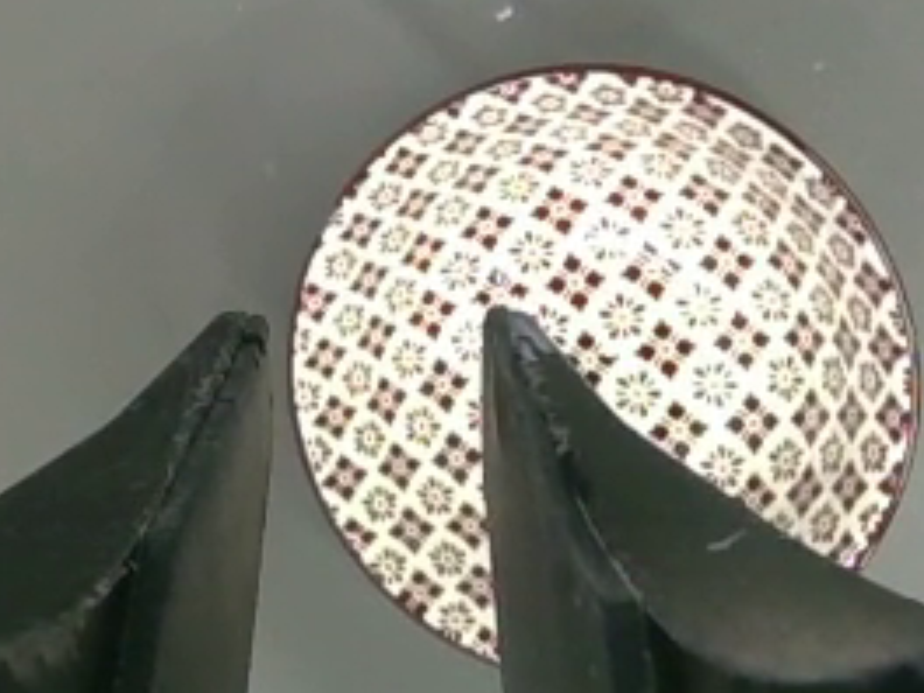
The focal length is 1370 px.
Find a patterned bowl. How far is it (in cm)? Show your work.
Pixel: (680, 243)
Opposite edges: (299, 418), (889, 269)
Apparent size = sqrt((889 - 299)^2 + (418 - 269)^2) = 609 px
Actual size ≈ 11.5 cm
Distance = focal length * actual size / apparent size = 1370 * 11.5 / 609 = 25.9 cm
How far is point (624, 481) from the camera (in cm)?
9.5
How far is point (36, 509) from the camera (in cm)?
9.1
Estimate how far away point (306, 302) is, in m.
0.274
